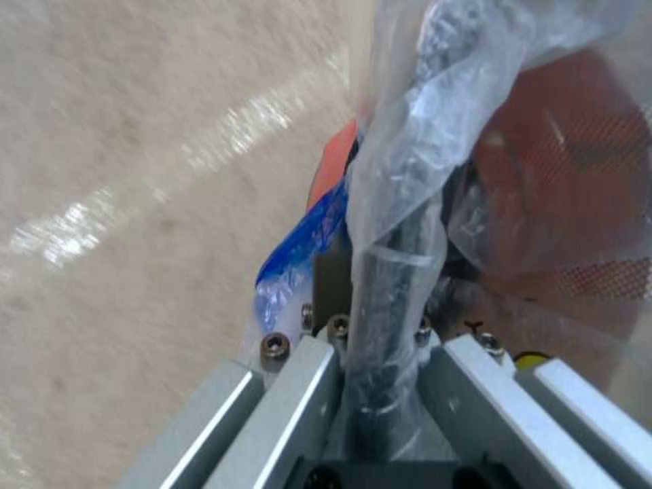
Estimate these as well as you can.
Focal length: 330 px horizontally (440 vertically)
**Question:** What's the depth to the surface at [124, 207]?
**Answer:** about 36.5 centimeters

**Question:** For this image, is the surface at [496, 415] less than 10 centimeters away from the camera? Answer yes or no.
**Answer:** yes

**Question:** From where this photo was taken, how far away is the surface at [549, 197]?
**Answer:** about 17.9 centimeters

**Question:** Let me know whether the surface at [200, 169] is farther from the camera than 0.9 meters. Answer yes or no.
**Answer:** no

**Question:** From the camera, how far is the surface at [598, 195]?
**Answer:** about 16.2 centimeters

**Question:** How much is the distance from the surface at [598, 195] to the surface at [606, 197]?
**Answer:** about 0.3 centimeters

